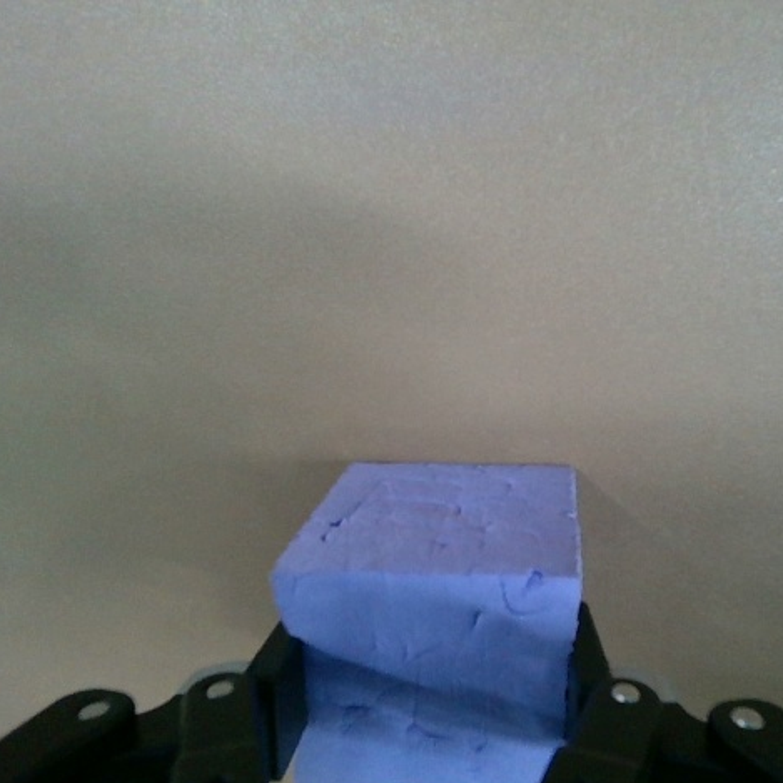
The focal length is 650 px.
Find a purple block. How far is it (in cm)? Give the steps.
Location: (429, 580)
Opposite edges: (291, 632), (575, 632)
Size in pixels = 575 - 291 = 284 px
Actual size: about 5.8 cm
Distance = focal length * actual size / size in pixels = 650 * 5.8 / 284 = 13.3 cm
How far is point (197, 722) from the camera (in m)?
0.104
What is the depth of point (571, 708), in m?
0.125
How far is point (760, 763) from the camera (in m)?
0.094
